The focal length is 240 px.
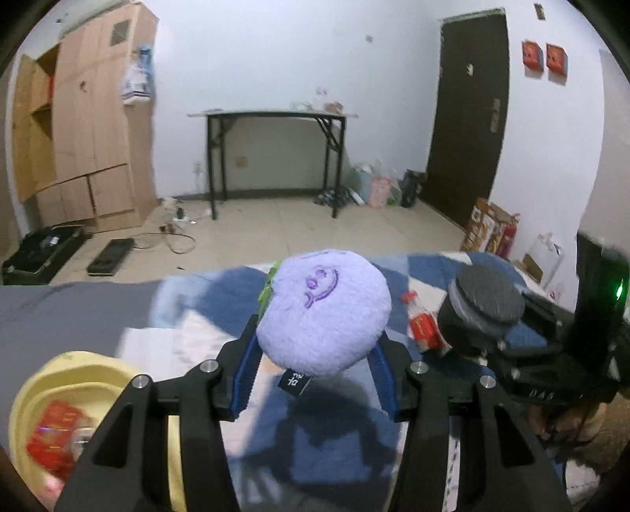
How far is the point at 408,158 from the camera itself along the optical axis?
2.099 metres

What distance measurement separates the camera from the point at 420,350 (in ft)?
0.784

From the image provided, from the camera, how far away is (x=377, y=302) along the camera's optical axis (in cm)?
9.6

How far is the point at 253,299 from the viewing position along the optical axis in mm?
284

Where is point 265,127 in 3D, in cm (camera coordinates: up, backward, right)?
(104.3, -169.3, -35.8)

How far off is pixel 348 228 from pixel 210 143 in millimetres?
1072

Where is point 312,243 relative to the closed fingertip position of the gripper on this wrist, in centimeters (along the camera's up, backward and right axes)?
(12.5, -128.8, 0.8)

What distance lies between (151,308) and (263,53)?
1.967 meters

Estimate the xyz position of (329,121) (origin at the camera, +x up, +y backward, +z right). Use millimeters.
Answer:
(1065, -1662, 148)

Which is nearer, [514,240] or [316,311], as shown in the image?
[316,311]

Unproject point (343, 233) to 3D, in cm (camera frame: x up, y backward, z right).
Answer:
(17.0, -157.4, 21.2)

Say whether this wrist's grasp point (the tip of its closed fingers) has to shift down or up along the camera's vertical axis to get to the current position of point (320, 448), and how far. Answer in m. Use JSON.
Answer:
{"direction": "down", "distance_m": 0.122}

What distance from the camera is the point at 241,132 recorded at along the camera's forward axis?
5.489 ft

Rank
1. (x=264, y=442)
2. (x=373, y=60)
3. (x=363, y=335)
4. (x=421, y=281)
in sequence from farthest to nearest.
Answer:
(x=373, y=60), (x=421, y=281), (x=264, y=442), (x=363, y=335)

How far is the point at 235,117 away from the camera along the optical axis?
4.447 feet

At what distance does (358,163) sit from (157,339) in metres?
2.141

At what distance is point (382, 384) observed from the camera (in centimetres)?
8.2

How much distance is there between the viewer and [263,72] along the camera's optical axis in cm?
143.0

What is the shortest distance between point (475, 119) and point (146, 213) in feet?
9.009

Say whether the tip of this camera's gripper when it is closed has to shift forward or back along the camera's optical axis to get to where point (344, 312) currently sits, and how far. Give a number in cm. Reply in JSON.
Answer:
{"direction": "back", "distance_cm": 3.8}

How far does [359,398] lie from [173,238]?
145.1 centimetres

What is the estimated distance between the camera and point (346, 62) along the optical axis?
149.0 cm

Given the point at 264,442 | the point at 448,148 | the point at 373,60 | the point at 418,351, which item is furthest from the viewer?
the point at 448,148

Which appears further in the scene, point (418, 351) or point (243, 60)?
point (243, 60)

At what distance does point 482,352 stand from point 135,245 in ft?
5.315

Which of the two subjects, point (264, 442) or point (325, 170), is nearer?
point (264, 442)

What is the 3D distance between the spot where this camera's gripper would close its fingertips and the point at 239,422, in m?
0.127
